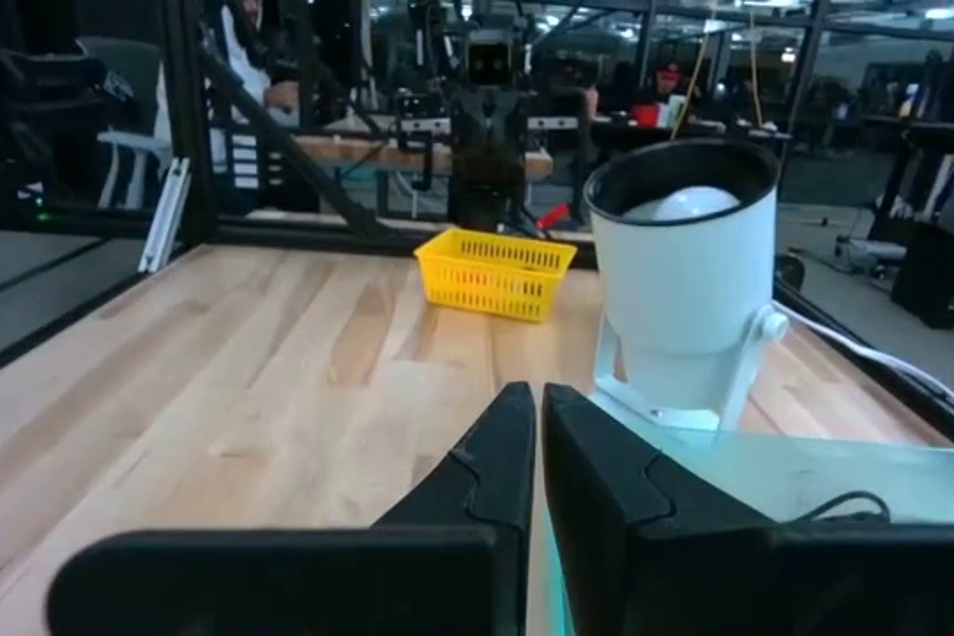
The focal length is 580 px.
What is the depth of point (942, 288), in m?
2.941
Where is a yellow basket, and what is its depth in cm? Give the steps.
Position in the image: (490, 272)
Opposite edges: (419, 261), (559, 284)
Span in pixels = sqrt((559 - 419)^2 + (284 - 261)^2) = 142 px
Real span: about 14.2 cm
Distance from the camera = focal length * real span / span in pixels = 580 * 14.2 / 142 = 58.0 cm
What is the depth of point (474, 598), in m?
0.037
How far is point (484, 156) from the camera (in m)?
0.692
